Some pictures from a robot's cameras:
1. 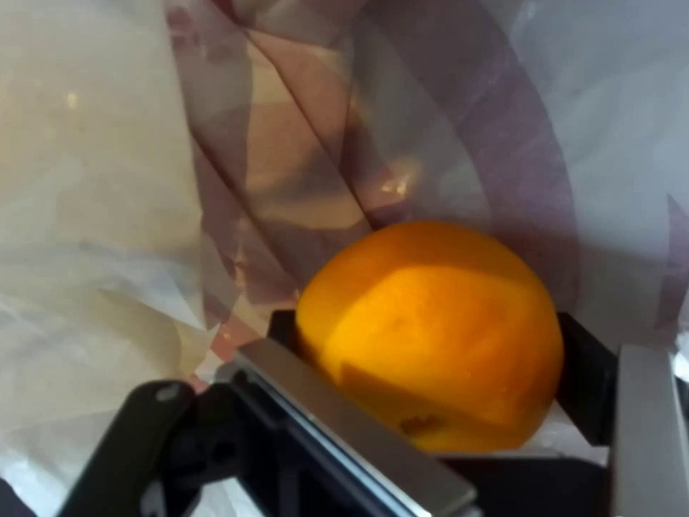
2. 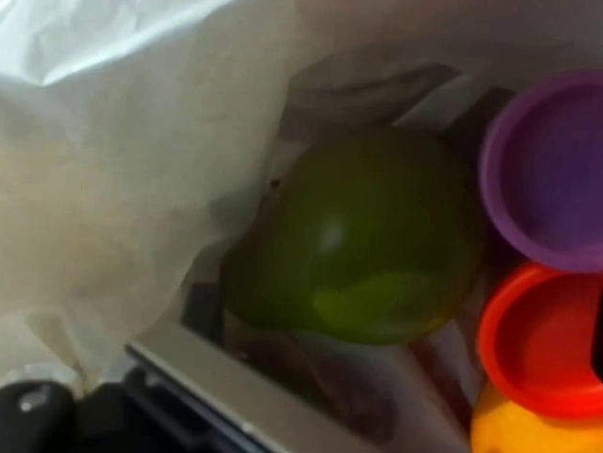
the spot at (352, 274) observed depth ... 184 millimeters
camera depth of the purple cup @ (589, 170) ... 175 millimeters
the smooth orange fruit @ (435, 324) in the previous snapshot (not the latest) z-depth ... 121 millimeters
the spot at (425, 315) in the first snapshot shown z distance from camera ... 122 millimeters
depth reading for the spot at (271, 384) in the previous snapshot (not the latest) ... 108 millimeters
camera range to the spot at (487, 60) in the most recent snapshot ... 193 millimeters
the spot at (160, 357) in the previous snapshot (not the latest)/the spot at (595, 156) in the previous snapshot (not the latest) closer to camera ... the spot at (595, 156) in the previous snapshot (not the latest)
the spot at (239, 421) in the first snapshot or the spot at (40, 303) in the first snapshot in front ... the spot at (239, 421) in the first snapshot
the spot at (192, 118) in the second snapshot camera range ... 154 millimeters
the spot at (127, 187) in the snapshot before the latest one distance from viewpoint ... 126 millimeters
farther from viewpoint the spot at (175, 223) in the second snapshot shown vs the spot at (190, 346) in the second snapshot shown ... the spot at (175, 223) in the second snapshot shown
